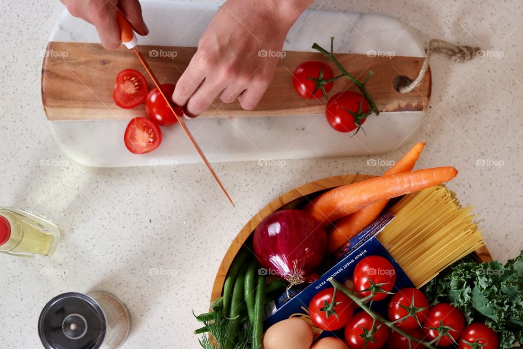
How far is the wooden bowl from where the picture was taken?
[1] 4196 mm
[2] 909 mm
[3] 1953 mm
[4] 423 mm
[2]
Does the blue pasta box sit beyond the 400 mm mark from the camera?
[1] Yes
[2] No
[1]
How far does the camera sit from the knife?
[1] 1693 mm
[2] 3368 mm
[3] 851 mm
[3]
What's the distance to the spot at column 232, row 19 from the camera position?
[1] 852 mm
[2] 2535 mm
[3] 1469 mm
[1]
